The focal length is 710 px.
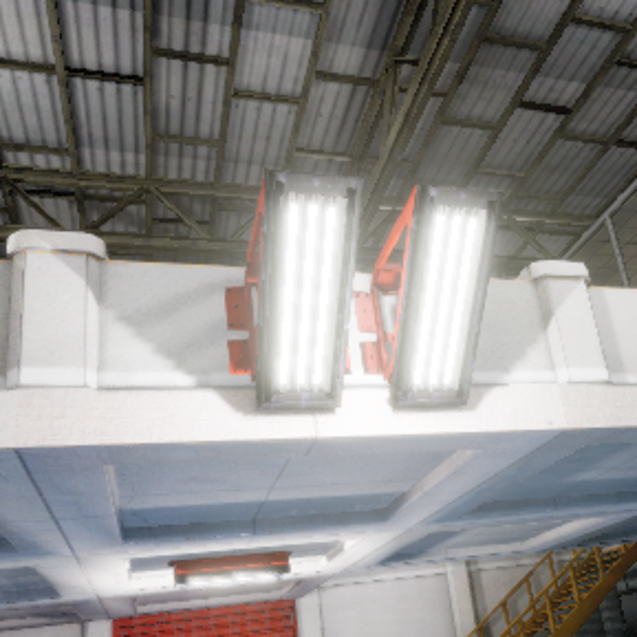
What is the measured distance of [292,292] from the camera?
4.76 metres

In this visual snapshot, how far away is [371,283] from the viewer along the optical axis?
5.74m

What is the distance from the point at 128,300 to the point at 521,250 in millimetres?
9598

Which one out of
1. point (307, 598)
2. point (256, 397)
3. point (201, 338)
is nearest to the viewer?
point (256, 397)

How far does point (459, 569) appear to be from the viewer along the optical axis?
1650 cm

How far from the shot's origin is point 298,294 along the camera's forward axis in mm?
4797

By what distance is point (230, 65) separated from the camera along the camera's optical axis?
903 cm

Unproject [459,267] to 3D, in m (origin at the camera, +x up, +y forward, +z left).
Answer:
(0.34, 5.01, -1.02)

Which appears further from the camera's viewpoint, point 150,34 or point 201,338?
point 150,34

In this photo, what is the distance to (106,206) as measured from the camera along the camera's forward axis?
11379 millimetres

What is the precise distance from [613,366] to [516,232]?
6390 millimetres

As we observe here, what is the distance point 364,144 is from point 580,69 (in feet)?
10.0

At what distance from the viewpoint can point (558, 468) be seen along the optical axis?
746cm

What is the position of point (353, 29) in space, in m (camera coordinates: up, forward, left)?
(3.33, 8.75, -0.48)

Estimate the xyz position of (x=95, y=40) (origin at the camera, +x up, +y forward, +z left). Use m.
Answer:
(3.04, 8.74, 2.43)

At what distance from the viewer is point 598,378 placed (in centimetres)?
574

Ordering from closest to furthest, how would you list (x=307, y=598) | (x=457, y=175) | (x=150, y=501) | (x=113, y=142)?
(x=150, y=501) < (x=113, y=142) < (x=457, y=175) < (x=307, y=598)

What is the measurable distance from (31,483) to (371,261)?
6.79 m

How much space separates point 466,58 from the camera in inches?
359

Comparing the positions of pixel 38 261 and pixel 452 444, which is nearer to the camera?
pixel 38 261

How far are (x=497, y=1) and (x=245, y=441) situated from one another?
6216 mm

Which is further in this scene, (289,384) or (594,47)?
(594,47)

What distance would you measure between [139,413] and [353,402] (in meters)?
1.49
